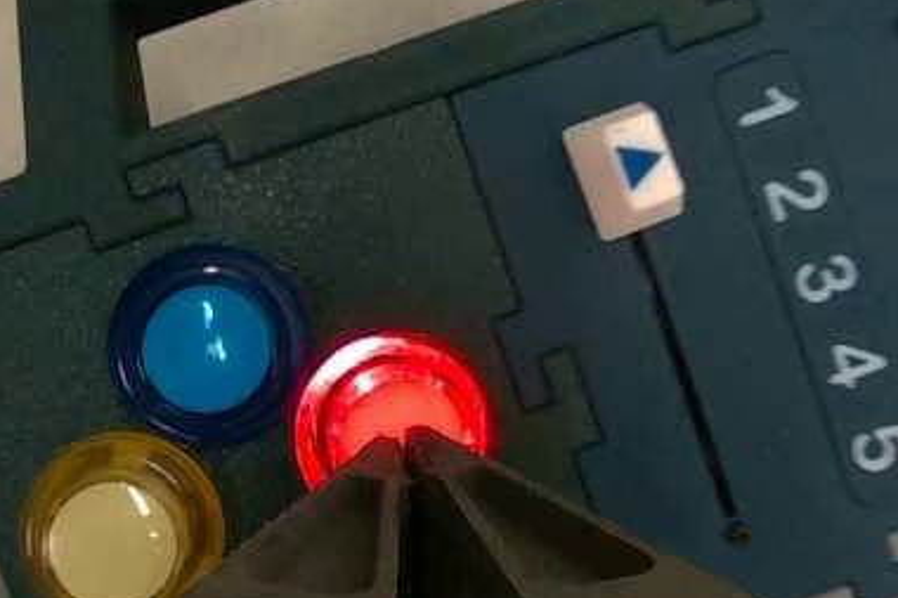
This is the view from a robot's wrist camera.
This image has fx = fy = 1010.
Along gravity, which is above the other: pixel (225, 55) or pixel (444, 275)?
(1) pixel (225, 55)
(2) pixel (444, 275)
2
